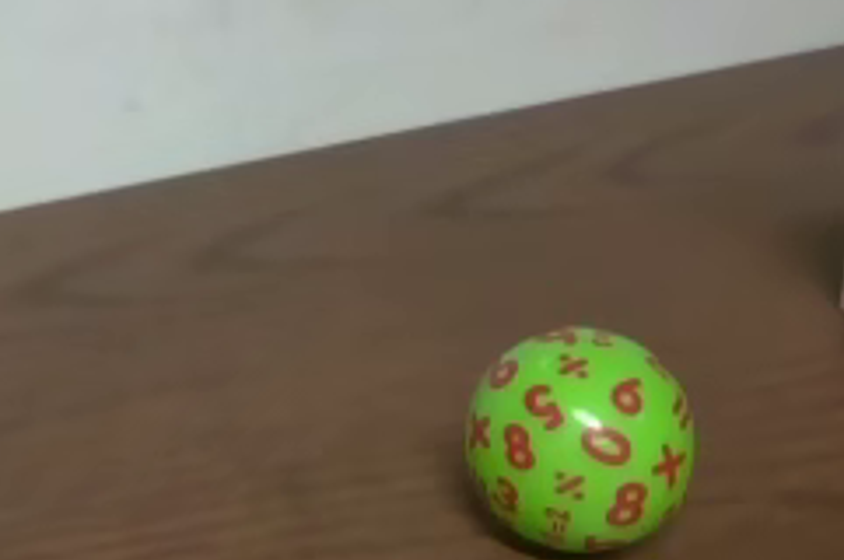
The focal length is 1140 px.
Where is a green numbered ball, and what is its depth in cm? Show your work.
Location: (583, 428)
Edge pixels: (467, 441), (695, 441)
Size in the image = 695 - 467 = 228 px
Physical size: about 6.3 cm
Depth = focal length * physical size / size in the image = 1140 * 6.3 / 228 = 31.5 cm
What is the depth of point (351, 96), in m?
0.615
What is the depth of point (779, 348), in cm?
42.2
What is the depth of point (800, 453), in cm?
37.1
